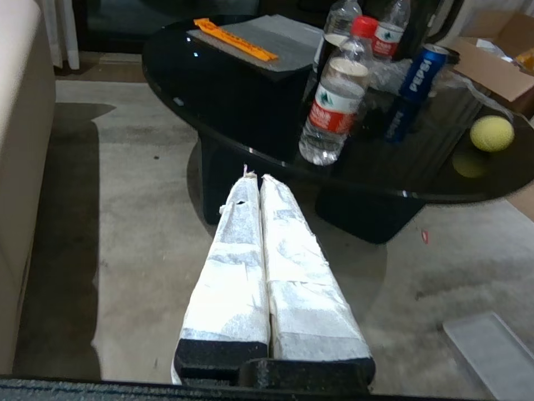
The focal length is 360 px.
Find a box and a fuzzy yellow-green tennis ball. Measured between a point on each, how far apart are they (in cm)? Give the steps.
Box: at (509, 28), depth ≈ 200.2 cm
Fuzzy yellow-green tennis ball: at (492, 130), depth ≈ 67.1 cm
Offset in the image plane ≈ 139.8 cm
Depth offset = 200.2 − 67.1 = 133.1 cm
Straight-line distance = √(offset in the image plane² + depth offset²) = √(139.8² + 133.1²) = 193.0 cm
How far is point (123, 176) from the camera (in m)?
1.154
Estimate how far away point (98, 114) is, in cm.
140.4
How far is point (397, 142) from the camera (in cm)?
68.1
